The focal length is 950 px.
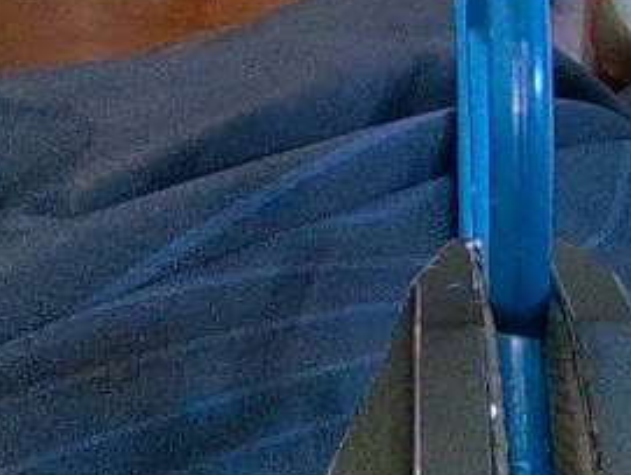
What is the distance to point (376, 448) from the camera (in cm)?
7.8

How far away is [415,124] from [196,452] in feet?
0.290

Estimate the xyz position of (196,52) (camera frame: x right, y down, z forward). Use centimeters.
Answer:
(-2.8, -4.5, 23.1)

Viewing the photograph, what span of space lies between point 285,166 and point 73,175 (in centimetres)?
3.9

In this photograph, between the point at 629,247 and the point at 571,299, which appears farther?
the point at 629,247

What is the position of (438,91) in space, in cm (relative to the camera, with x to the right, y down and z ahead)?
(3.0, -3.5, 22.7)

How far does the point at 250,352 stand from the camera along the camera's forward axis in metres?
0.144

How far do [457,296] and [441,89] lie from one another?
0.143 m

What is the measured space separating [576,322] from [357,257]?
7.8 centimetres

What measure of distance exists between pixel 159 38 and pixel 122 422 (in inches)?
11.76

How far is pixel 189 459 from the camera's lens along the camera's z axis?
0.435ft

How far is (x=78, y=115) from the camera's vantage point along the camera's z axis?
0.644ft

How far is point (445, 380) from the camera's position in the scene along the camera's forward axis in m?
0.081

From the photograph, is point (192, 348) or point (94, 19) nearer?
point (192, 348)

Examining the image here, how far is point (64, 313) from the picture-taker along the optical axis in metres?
0.151

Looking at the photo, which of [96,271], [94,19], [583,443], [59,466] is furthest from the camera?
[94,19]

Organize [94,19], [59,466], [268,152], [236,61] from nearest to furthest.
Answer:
[59,466] < [268,152] < [236,61] < [94,19]

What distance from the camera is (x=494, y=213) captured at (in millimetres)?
86

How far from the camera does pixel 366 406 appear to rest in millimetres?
83

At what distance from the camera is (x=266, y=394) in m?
0.139

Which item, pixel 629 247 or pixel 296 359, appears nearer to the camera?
pixel 296 359

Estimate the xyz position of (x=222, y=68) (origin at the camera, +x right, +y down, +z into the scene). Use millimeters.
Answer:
(-21, -39, 223)

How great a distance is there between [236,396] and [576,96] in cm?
18.6
